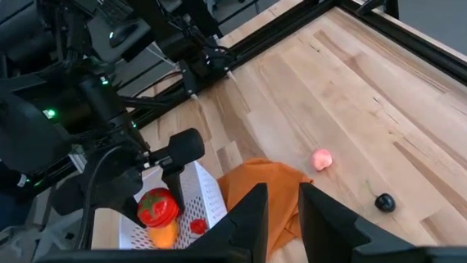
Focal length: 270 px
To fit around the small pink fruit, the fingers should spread 3.2 cm.
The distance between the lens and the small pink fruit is 40.9 cm.
